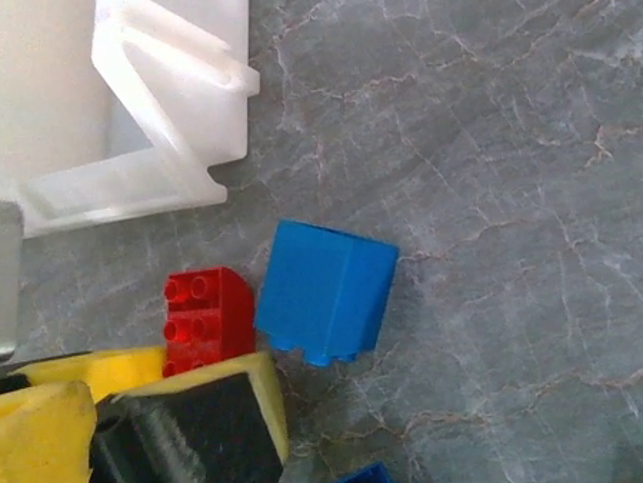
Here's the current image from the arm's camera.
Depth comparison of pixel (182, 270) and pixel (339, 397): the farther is pixel (182, 270).
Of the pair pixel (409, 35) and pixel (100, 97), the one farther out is pixel (100, 97).
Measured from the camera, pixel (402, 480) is 19.3 cm away.
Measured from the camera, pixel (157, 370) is 24.5 cm away.
